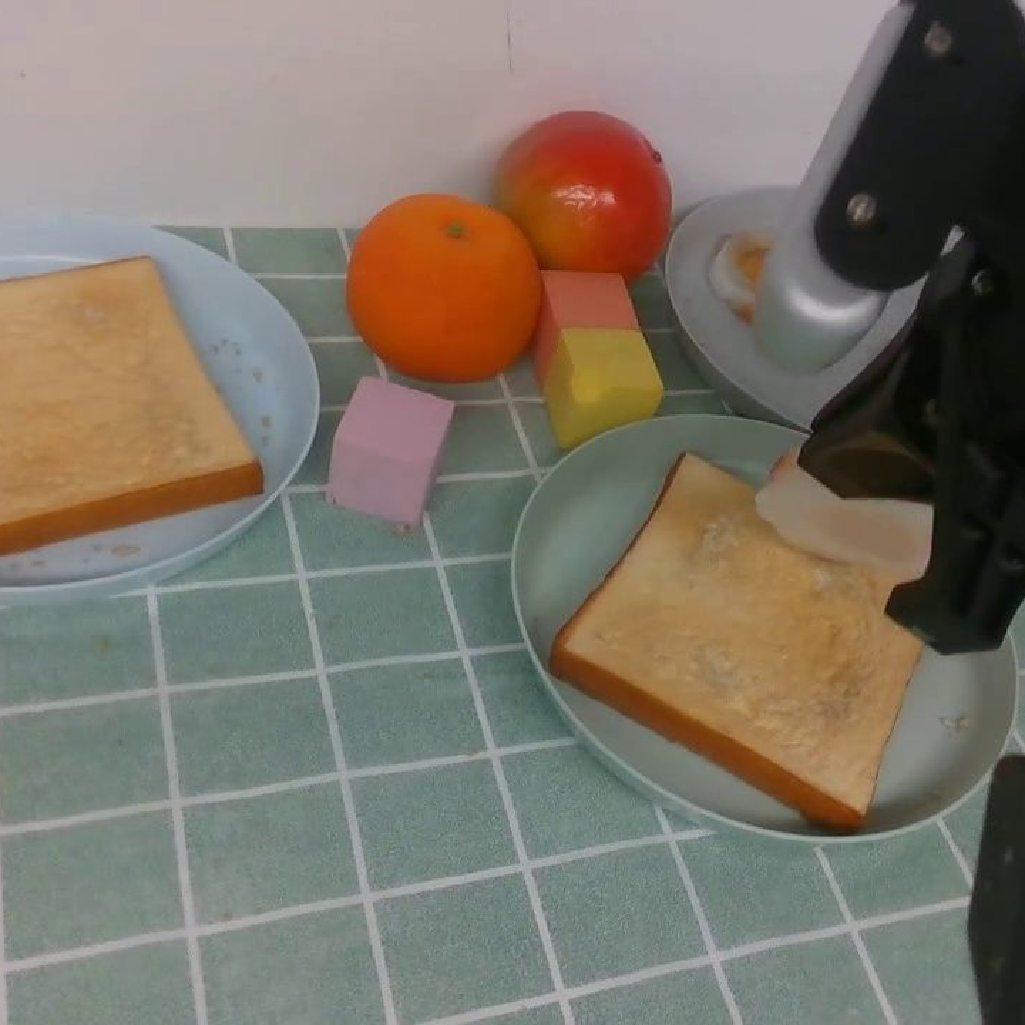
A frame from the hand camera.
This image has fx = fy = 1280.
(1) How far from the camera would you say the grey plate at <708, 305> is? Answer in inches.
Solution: ~23.0 inches.
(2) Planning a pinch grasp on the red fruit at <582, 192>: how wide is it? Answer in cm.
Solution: ~7.6 centimeters.
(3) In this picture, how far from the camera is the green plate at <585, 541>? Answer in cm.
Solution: ~47.3 centimeters.
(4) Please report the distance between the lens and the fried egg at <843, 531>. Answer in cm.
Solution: ~43.0 centimeters.
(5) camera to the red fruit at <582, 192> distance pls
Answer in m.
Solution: ~0.521 meters.
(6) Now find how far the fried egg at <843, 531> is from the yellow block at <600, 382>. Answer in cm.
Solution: ~11.4 centimeters.
